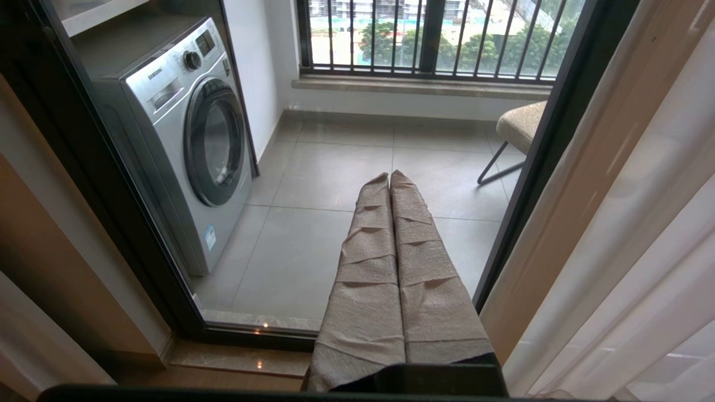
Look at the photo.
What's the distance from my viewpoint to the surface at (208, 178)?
The surface at (208, 178) has a depth from the camera of 49.1 in.
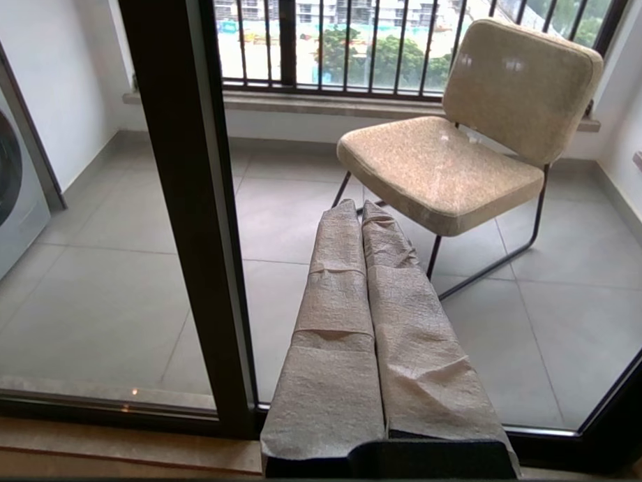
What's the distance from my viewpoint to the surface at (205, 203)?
The surface at (205, 203) has a depth from the camera of 28.1 in.
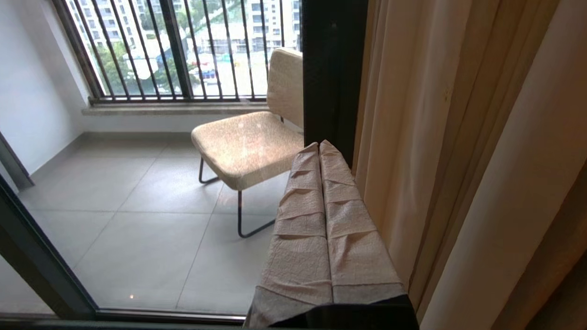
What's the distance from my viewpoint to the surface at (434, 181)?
The surface at (434, 181) has a depth from the camera of 16.6 in.
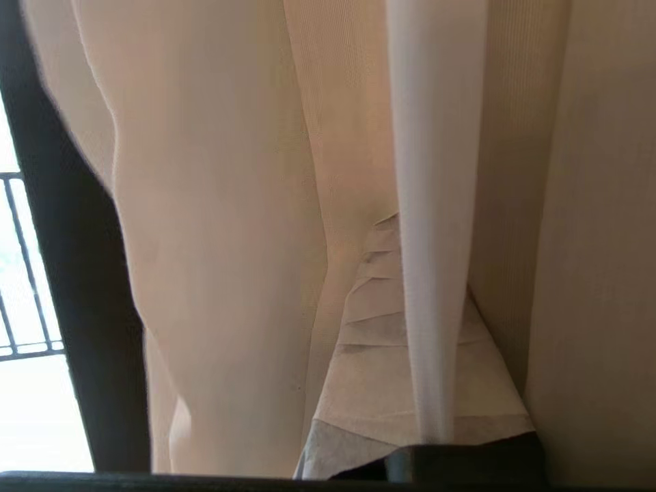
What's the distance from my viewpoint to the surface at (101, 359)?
The surface at (101, 359) has a depth from the camera of 12.7 in.
